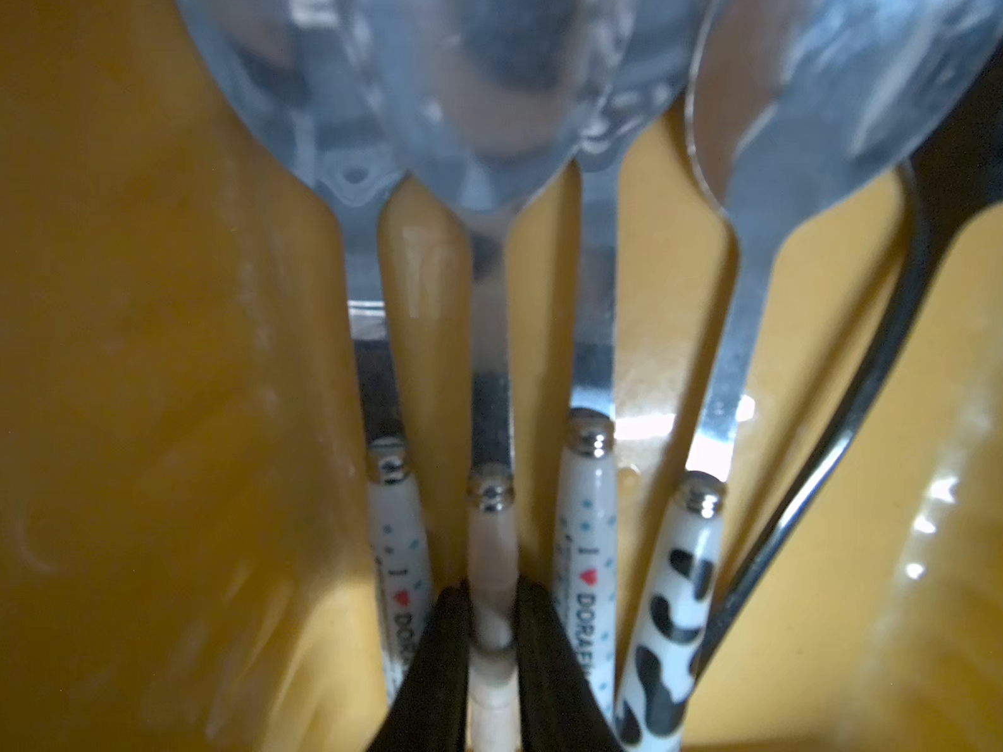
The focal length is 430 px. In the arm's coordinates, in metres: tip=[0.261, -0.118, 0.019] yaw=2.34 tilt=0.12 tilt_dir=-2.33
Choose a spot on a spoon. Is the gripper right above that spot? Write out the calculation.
Spoon: at (831, 78)
Going straight down, the gripper lands at: (486, 602)
Gap right in the picture: about 0.047 m
Gap up in the picture: about 0.094 m
Picture right, in the arm's axes = (cos(yaw), sin(yaw)) = (cos(2.34), sin(2.34)) = (-0.696, 0.718)
Picture up, in the arm's axes = (-sin(yaw), cos(yaw)) = (-0.718, -0.696)
Move = gap right * picture right + gap up * picture up = 0.047 * (-0.696, 0.718) + 0.094 * (-0.718, -0.696) = (-0.100, -0.032) m
Target = tip + move = (0.261, -0.118) + (-0.100, -0.032) = (0.161, -0.150) m
Length of the move = sqrt((-0.100)^2 + (-0.032)^2) = 0.105 m
Lined up (within 0.02 m)? 0.105 >= 0.02, so no
